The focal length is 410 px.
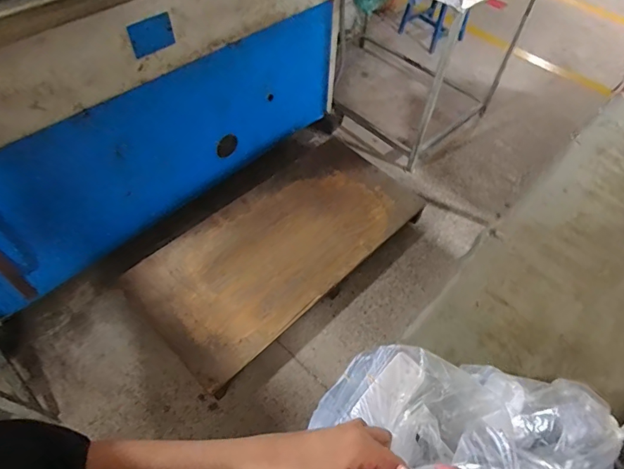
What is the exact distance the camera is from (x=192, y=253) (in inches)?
67.73

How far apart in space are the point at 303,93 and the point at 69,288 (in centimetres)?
136.0

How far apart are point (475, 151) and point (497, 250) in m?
1.534

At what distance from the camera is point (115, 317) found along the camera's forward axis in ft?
5.495

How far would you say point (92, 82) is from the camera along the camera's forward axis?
127.9cm

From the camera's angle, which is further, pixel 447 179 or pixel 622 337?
pixel 447 179

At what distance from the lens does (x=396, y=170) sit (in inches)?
87.25

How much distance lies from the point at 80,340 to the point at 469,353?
4.884ft

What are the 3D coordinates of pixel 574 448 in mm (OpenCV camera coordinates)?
(396, 322, 594)

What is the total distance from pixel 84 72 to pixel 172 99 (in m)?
0.353

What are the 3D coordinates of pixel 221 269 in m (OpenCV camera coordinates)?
(-0.366, 0.142, 1.668)

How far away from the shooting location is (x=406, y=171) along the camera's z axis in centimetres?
219.7

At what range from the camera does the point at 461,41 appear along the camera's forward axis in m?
2.407

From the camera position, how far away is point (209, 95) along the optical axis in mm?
1649

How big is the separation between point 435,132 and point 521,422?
200.0cm

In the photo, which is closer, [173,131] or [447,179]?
[173,131]

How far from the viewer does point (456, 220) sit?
1.982 metres

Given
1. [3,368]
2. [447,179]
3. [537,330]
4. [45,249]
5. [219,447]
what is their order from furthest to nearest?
1. [447,179]
2. [45,249]
3. [3,368]
4. [537,330]
5. [219,447]

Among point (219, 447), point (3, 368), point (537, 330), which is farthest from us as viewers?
point (3, 368)

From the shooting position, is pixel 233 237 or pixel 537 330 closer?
pixel 537 330

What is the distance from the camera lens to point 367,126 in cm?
228.5

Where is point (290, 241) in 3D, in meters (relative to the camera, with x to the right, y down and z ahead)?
(-0.086, 0.031, 1.698)

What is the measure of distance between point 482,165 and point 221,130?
55.38 inches
